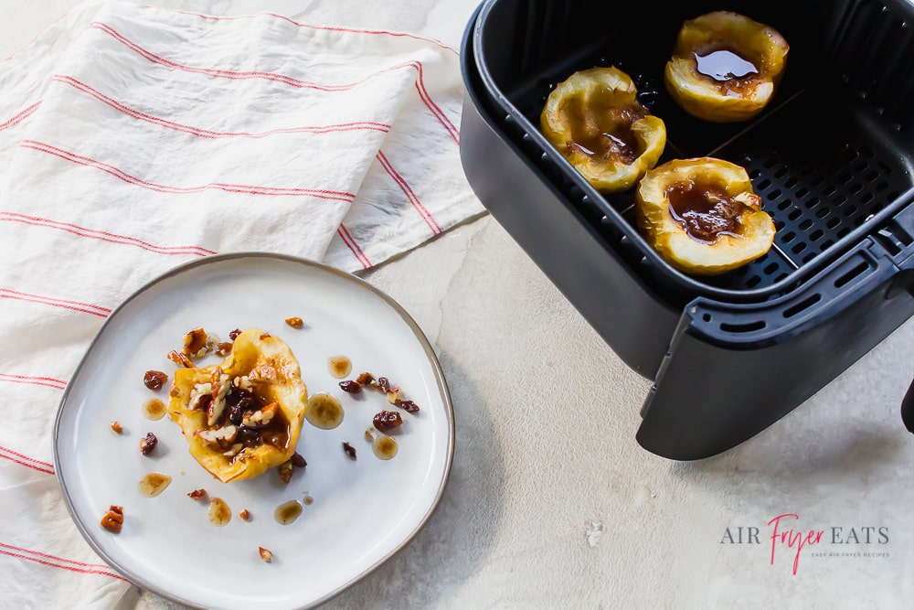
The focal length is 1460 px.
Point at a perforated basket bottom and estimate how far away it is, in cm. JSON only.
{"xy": [781, 171], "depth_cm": 77.3}
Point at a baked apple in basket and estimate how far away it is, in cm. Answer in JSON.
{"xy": [703, 216], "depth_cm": 73.1}
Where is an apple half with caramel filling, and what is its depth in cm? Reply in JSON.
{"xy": [241, 407], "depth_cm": 74.7}
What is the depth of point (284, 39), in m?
0.914
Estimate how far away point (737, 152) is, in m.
0.782
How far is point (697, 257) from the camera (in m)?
0.712
